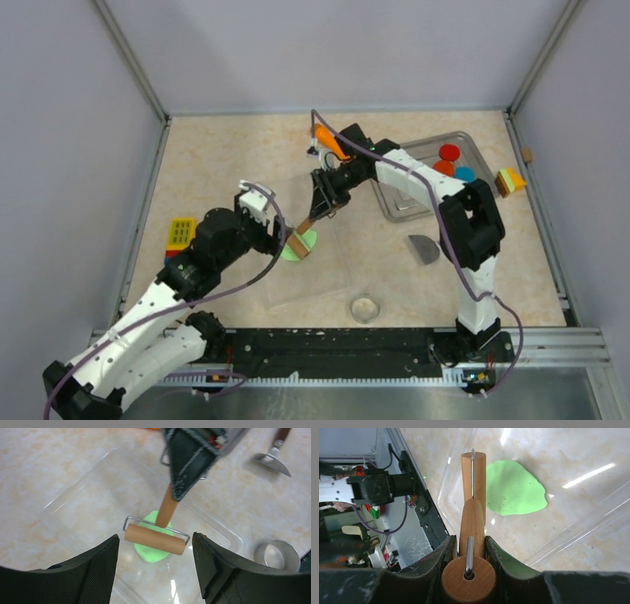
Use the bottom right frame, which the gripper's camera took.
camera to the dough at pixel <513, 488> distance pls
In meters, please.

approx. 0.232 m

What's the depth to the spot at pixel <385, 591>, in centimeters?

approx. 3.1 cm

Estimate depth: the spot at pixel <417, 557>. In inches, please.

approx. 23.8 in

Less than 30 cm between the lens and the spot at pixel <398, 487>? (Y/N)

N

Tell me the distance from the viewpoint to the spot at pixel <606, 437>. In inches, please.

approx. 5.9 in

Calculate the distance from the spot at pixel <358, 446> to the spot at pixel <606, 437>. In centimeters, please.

approx. 78.0 cm

